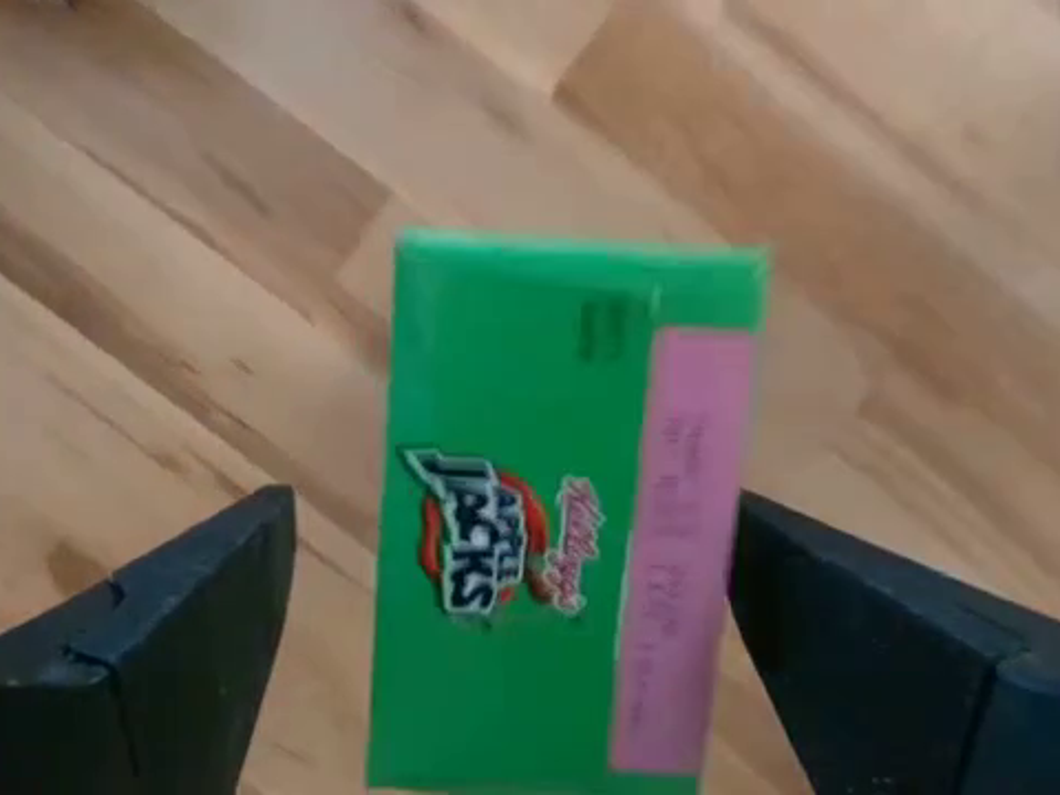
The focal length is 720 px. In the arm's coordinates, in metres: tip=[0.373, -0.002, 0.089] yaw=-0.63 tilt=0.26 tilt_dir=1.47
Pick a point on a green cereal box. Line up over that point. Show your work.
Green cereal box: pixel (575, 343)
Where the gripper would land: (514, 518)
Gap right in the image ≈ 0.007 m
Gap up in the image ≈ 0.028 m
Image right, in the arm's axes = (cos(yaw), sin(yaw)) = (cos(-0.63), sin(-0.63)) = (0.808, -0.589)
Image up, in the arm's axes = (-sin(yaw), cos(yaw)) = (0.589, 0.808)
Move = gap right · image right + gap up · image up = 0.007 · (0.808, -0.589) + 0.028 · (0.589, 0.808) = (0.022, 0.019) m
New position = tip + move = (0.373, -0.002) + (0.022, 0.019) = (0.395, 0.017) m
Distance to move = √(0.022² + 0.019²) = 0.029 m
Lined up already (within 0.02 m)? 0.029 ≥ 0.02, so no
